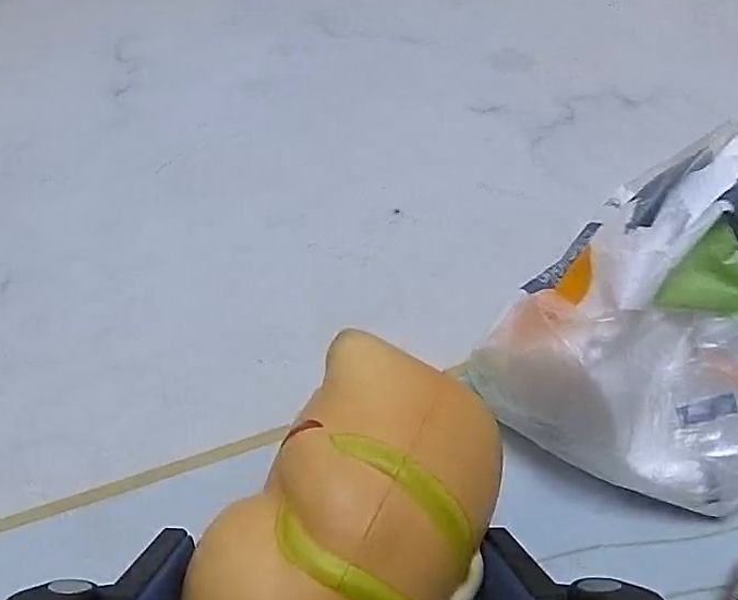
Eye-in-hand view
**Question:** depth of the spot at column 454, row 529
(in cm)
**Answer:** It's roughly 13.0 cm from the lens.

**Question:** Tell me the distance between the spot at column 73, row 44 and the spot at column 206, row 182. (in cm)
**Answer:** Roughly 12.8 cm in a straight line.

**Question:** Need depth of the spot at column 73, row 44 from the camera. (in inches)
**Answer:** Approximately 13.2 in.

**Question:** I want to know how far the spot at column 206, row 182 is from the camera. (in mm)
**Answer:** Around 265 mm.

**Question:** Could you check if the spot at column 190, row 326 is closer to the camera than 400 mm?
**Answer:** Yes

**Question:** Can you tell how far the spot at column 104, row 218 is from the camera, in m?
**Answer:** Approximately 0.254 m.

